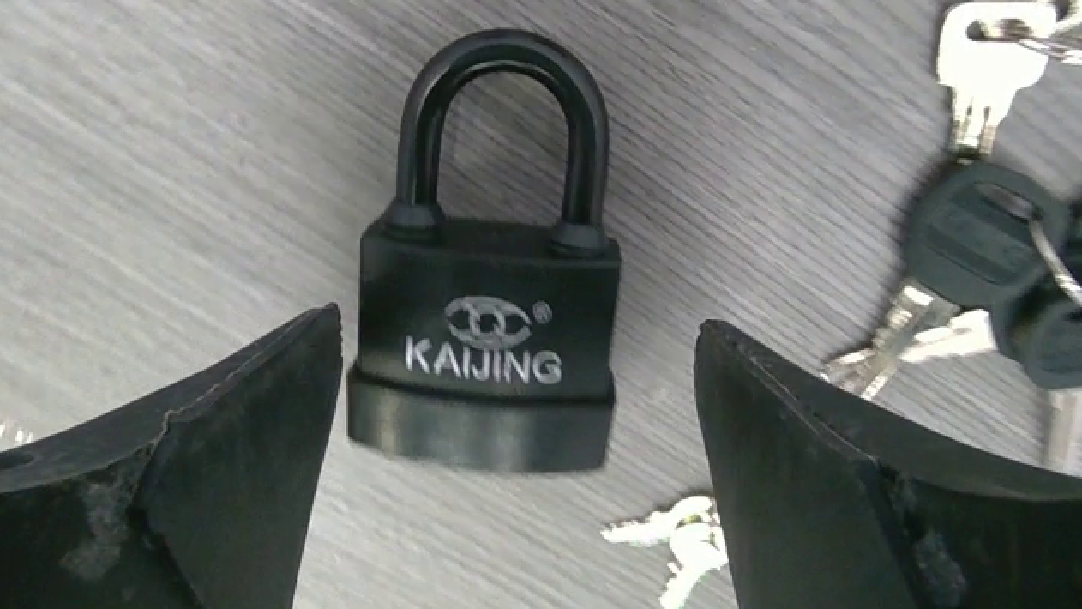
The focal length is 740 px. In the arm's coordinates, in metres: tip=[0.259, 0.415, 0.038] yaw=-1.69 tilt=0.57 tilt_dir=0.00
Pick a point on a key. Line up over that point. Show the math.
Key: pixel (988, 67)
Spot straight below the gripper: (510, 330)
Offset right in the picture: about 0.094 m
Offset up in the picture: about 0.051 m
Picture right, in the arm's axes = (cos(yaw), sin(yaw)) = (cos(-1.69), sin(-1.69)) = (-0.119, -0.993)
Picture up, in the arm's axes = (-sin(yaw), cos(yaw)) = (0.993, -0.119)
Move = offset right * picture right + offset up * picture up = 0.094 * (-0.119, -0.993) + 0.051 * (0.993, -0.119) = (0.039, -0.099) m
Target = tip + move = (0.259, 0.415) + (0.039, -0.099) = (0.298, 0.316) m
Length of the move = sqrt(0.039^2 + (-0.099)^2) = 0.106 m
Lined up before moving (within 0.02 m)? 0.106 >= 0.02, so no
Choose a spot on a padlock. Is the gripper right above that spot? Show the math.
Padlock: pixel (487, 294)
Spot straight below the gripper: (510, 330)
Offset right in the picture: about -0.004 m
Offset up in the picture: about 0.009 m
Picture right, in the arm's axes = (cos(yaw), sin(yaw)) = (cos(-1.69), sin(-1.69)) = (-0.119, -0.993)
Picture up, in the arm's axes = (-sin(yaw), cos(yaw)) = (0.993, -0.119)
Move = offset right * picture right + offset up * picture up = -0.004 * (-0.119, -0.993) + 0.009 * (0.993, -0.119) = (0.009, 0.003) m
Target = tip + move = (0.259, 0.415) + (0.009, 0.003) = (0.268, 0.418) m
Length of the move = sqrt(0.009^2 + 0.003^2) = 0.009 m
Lined up (within 0.02 m)? 0.009 < 0.02, so yes
